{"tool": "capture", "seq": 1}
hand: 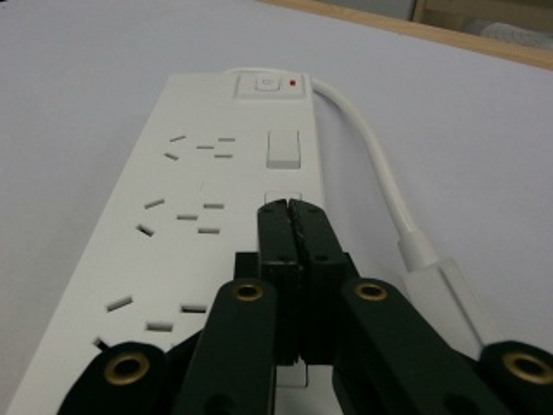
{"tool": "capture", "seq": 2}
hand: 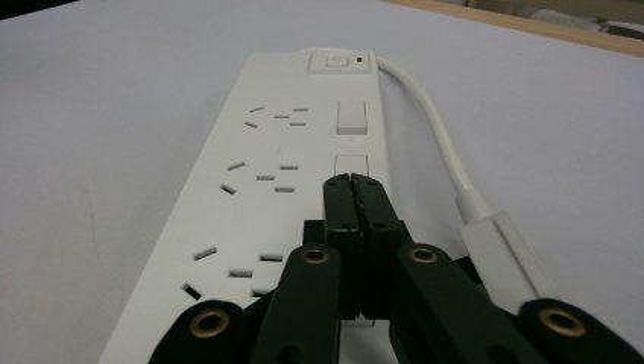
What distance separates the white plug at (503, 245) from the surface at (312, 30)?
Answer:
Around 27.0 cm
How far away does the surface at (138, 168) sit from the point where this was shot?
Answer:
Around 18.1 cm
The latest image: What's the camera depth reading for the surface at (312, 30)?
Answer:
Around 30.7 cm
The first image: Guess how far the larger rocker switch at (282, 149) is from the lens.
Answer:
Around 16.6 cm
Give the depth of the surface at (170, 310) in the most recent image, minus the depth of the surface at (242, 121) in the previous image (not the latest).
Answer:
-8.5 cm
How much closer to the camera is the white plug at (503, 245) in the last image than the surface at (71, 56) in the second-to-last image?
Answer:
20.4 cm
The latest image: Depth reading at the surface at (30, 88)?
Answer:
Around 25.4 cm
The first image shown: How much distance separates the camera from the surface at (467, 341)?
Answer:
Around 9.0 cm
